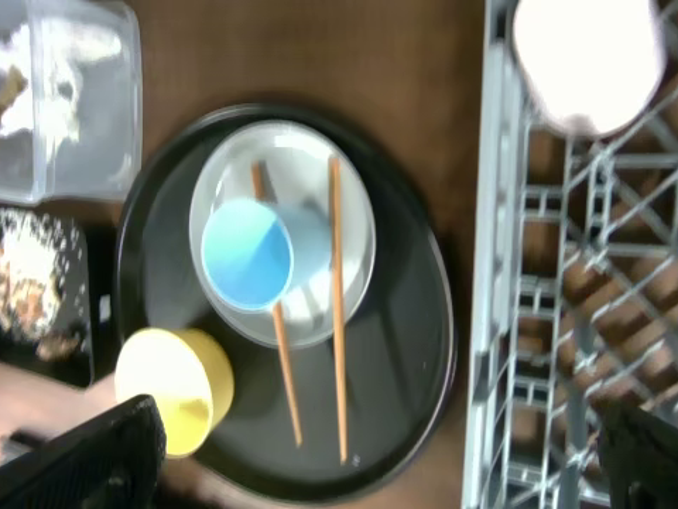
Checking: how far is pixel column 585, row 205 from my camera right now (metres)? Depth: 0.288 m.
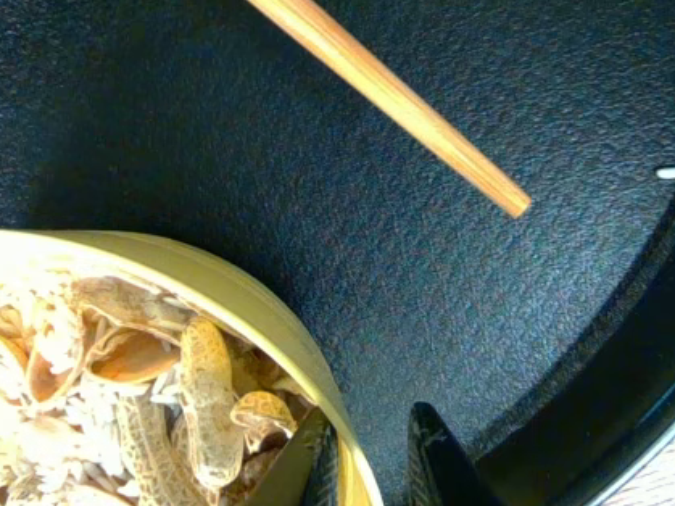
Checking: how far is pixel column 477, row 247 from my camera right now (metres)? Depth: 0.124 m.
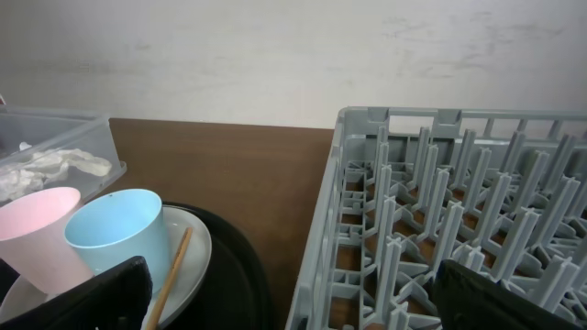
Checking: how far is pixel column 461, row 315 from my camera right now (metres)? Depth: 0.080 m.
